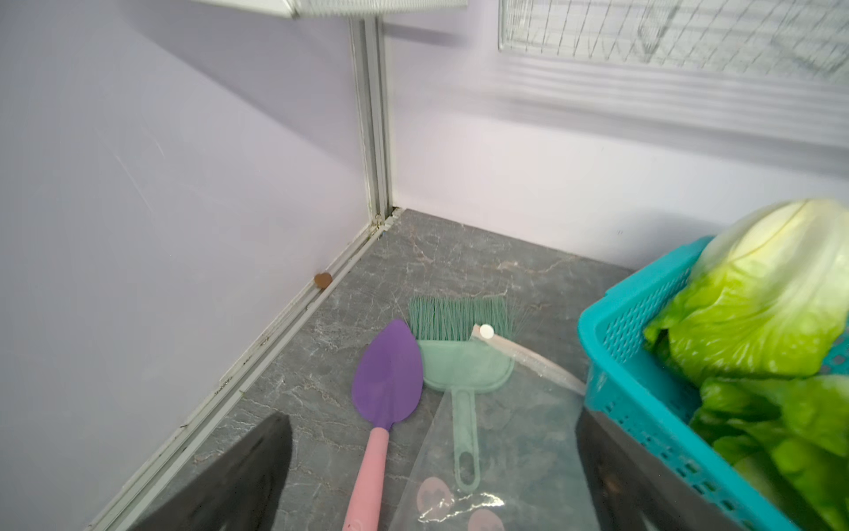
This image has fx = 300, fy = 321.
Measured against the claw, the teal basket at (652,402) lies right.
Only counting the approach direction, the teal basket is forward of the fingertip plane by 0.073 metres.
The cabbage at (756,317) sits 0.321 metres from the gripper's fingertips.
